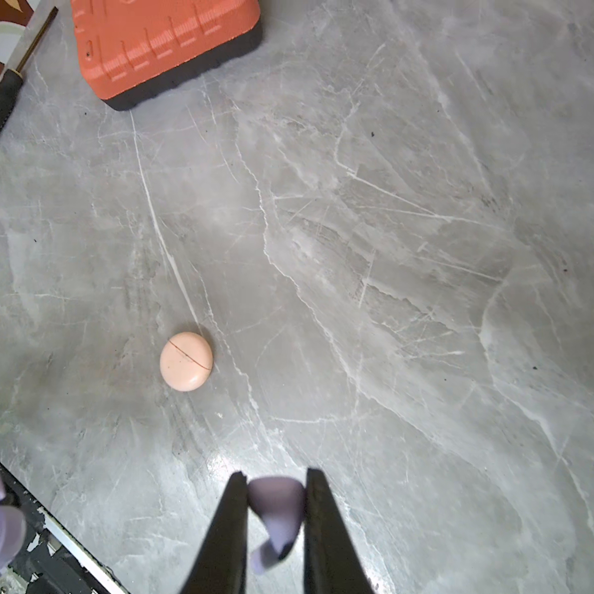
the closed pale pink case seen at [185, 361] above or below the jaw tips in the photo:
above
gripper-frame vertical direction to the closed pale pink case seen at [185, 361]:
down
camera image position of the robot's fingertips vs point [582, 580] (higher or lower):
higher
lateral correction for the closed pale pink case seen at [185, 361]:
left
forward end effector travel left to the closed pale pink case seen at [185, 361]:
18.3 centimetres
